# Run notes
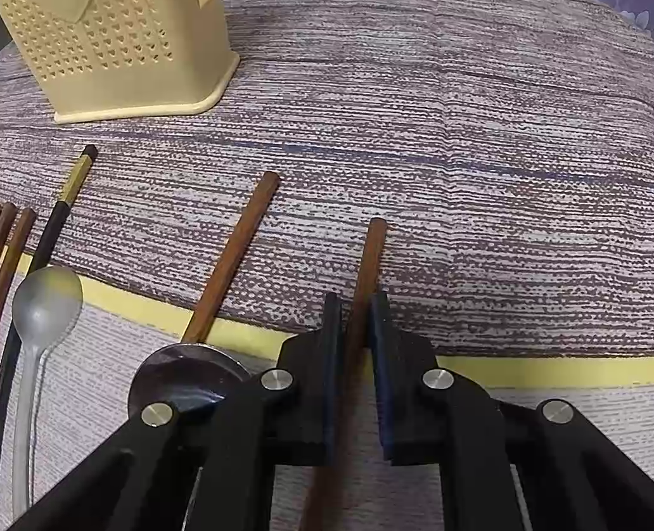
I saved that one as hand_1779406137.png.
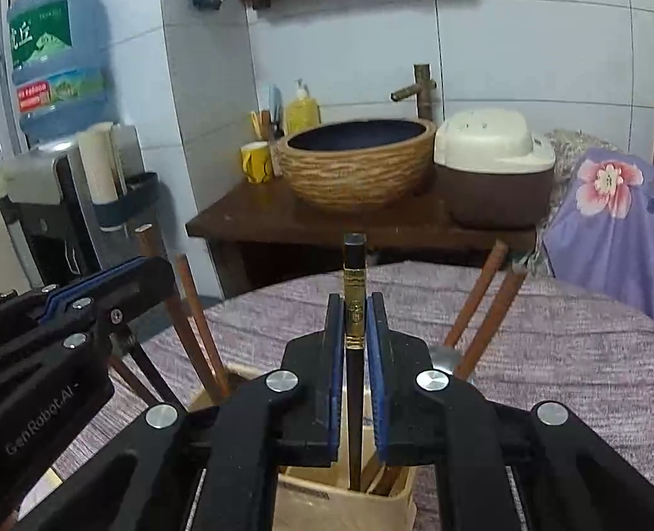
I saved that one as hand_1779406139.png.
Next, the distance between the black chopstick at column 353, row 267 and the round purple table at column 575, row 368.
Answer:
383 mm
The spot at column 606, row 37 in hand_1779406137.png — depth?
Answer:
214 mm
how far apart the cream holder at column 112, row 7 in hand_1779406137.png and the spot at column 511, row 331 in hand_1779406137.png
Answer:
221 mm
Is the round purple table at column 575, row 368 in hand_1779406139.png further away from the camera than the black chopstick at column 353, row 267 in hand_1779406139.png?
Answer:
Yes
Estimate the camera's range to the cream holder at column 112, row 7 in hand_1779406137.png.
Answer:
136 mm
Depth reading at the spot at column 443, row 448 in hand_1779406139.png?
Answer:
65 mm
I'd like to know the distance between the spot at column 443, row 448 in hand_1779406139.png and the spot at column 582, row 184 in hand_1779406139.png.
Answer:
729 mm
